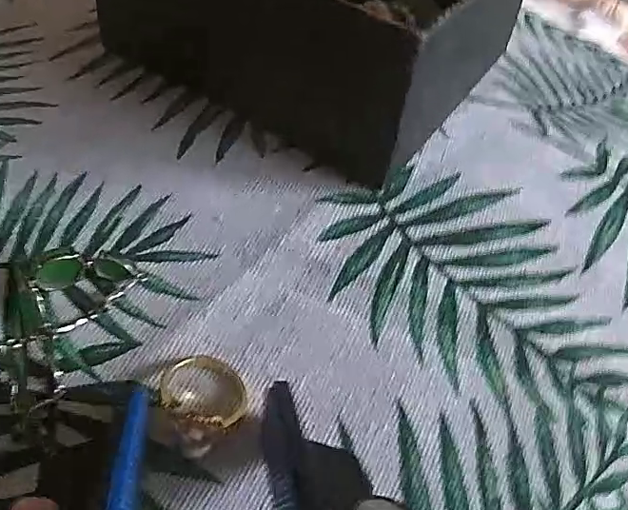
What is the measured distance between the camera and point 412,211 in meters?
0.18

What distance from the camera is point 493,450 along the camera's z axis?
0.13 m

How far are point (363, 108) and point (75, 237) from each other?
8.8cm

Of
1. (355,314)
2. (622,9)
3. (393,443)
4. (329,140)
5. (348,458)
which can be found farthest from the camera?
(622,9)

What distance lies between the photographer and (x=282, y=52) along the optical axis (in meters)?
0.16

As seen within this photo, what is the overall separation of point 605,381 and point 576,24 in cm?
104.8

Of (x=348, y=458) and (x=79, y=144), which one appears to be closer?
(x=348, y=458)

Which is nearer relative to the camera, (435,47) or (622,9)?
(435,47)

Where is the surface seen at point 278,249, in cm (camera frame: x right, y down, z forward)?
(-1.0, -0.1, 16.0)

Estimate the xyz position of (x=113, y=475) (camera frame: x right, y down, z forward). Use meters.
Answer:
(-0.031, 0.036, 0.086)

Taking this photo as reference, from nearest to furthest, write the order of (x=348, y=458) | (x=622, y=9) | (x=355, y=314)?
1. (x=348, y=458)
2. (x=355, y=314)
3. (x=622, y=9)

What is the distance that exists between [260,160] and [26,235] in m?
0.07

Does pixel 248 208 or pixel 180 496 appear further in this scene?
pixel 248 208

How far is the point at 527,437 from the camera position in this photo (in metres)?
0.13

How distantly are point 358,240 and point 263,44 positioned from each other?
6.3cm

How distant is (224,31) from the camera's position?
0.17 m

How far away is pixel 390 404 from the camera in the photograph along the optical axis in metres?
0.14

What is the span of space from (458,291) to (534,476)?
0.178ft

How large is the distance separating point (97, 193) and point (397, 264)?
0.09 m

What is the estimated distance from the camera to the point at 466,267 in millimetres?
166

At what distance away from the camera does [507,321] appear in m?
0.15

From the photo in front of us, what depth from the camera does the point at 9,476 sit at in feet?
0.36

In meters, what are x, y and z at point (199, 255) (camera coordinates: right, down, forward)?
(-0.031, 0.000, 0.155)
